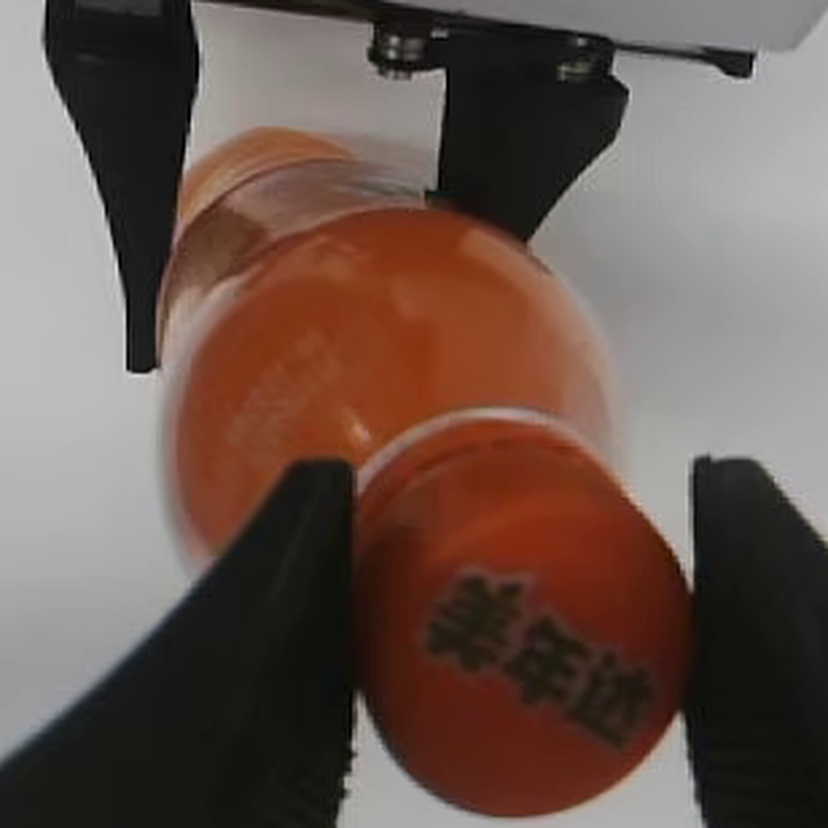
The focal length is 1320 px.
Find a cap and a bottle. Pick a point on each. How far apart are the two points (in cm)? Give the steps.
Cap: at (520, 595), depth ≈ 10.9 cm
Bottle: at (364, 326), depth ≈ 15.9 cm
Gap across the image ≈ 2.9 cm
Depth gap = 15.9 - 10.9 = 5.0 cm
Total distance = √(gap across the image² + depth gap²) = √(2.9² + 5.0²) = 5.8 cm
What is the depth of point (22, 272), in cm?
32.9
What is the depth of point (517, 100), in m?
0.250
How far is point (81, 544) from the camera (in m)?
0.348
